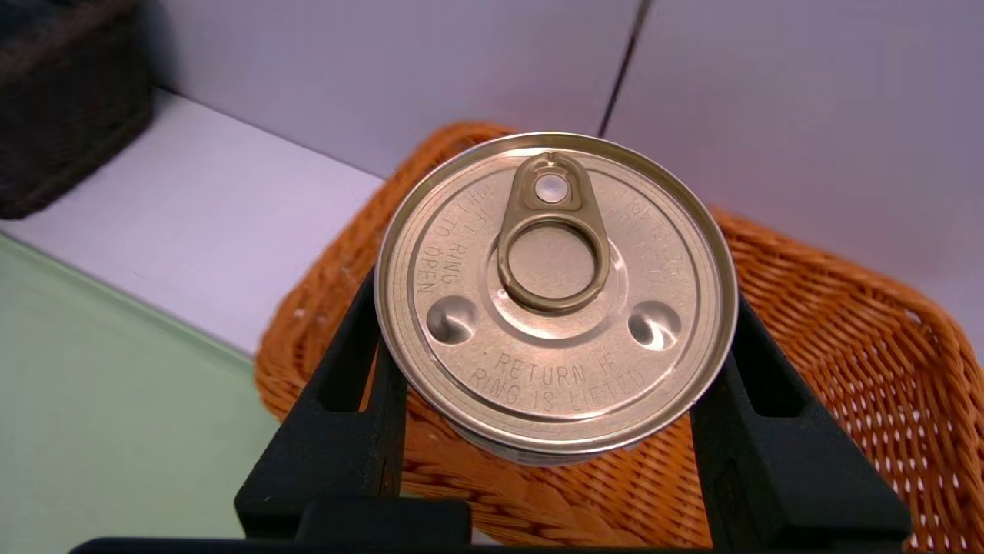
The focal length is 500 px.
<question>Suppose someone pokes the green tray at (138, 428) so it slides left in the picture; does it go toward the centre or away from the centre of the frame?</question>
<answer>away from the centre</answer>
<question>Is a right pan the correct fix for the green tray at (138, 428) being off-centre?</question>
<answer>no</answer>
